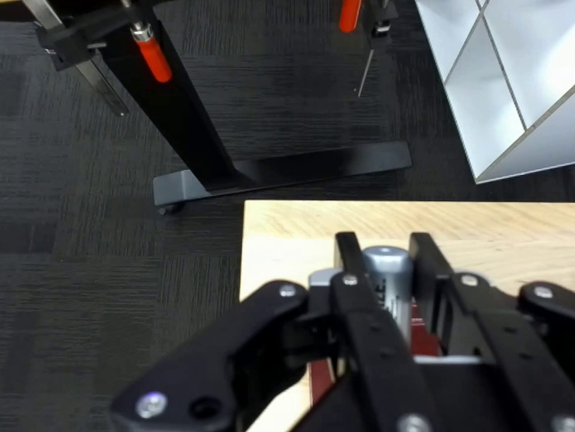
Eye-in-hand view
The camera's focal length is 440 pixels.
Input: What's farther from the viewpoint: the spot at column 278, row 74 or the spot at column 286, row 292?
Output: the spot at column 278, row 74
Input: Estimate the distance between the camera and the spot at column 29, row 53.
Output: About 1.33 m from the camera.
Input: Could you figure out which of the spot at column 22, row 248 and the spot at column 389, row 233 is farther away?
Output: The spot at column 22, row 248 is further.
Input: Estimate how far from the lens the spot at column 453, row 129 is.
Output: I'd estimate 1.21 m.
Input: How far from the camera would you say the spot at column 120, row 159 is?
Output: 1.23 m from the camera.
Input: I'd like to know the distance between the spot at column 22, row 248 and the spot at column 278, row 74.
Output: 0.84 m or so.
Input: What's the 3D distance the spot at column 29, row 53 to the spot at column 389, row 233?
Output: About 1.43 m, straight-line.
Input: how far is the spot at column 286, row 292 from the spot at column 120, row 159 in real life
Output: Just about 1.21 m.
